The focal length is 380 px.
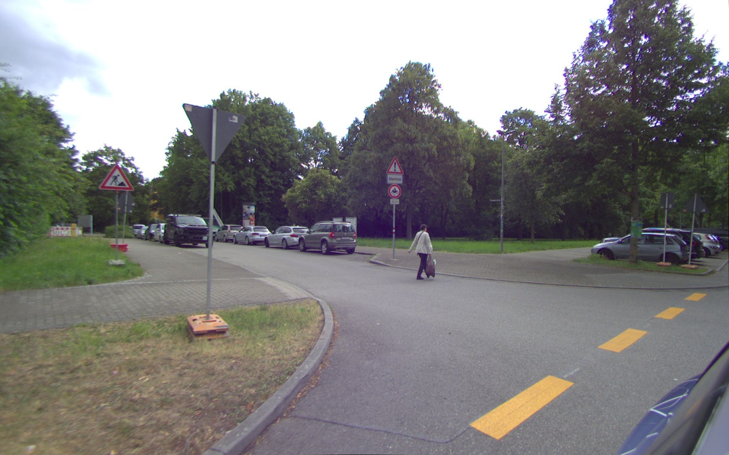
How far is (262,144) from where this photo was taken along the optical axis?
48.4 metres

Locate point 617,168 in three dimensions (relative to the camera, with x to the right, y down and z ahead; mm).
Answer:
(9719, -1967, 14210)

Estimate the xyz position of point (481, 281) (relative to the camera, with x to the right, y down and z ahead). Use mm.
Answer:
(3470, 1607, 10743)

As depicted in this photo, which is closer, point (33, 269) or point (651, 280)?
point (33, 269)

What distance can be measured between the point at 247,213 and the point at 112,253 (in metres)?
31.0

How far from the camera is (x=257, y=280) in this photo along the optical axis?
9.36 metres

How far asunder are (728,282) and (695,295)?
3.65m

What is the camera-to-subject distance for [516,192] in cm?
3159

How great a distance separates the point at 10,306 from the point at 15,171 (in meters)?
6.49

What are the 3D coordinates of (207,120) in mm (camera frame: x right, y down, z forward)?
(-2077, -1347, 5151)

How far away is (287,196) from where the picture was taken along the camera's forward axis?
1526 inches

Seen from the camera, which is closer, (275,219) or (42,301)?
(42,301)

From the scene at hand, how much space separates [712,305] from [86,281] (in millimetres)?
13014

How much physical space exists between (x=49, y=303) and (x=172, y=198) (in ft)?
196

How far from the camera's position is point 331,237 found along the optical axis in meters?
19.0

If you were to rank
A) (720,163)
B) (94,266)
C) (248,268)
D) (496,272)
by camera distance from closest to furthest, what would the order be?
(94,266), (248,268), (496,272), (720,163)

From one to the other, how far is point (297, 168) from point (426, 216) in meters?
18.4

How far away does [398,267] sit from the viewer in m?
14.1

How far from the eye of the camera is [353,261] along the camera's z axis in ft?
52.2

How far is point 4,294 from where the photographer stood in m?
6.54

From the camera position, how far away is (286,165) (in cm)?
4922

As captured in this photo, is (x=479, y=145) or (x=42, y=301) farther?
(x=479, y=145)

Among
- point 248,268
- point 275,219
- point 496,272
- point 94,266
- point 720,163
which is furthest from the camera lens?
point 275,219
